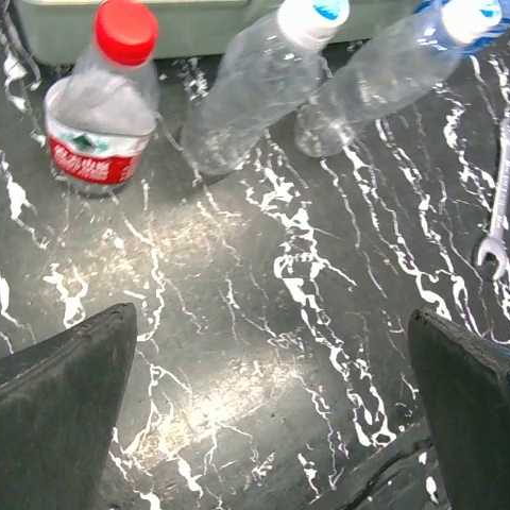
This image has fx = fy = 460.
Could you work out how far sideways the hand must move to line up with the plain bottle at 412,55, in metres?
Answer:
0.101 metres right.
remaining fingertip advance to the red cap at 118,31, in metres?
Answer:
0.161 metres or so.
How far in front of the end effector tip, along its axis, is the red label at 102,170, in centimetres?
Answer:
18.9 centimetres along the approach axis.
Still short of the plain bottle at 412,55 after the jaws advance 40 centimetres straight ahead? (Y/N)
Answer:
N.
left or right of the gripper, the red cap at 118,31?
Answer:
The red cap at 118,31? left.
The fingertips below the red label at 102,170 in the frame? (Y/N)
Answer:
Y.
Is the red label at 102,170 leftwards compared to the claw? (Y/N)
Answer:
Y.
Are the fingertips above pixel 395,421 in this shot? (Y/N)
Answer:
Y.
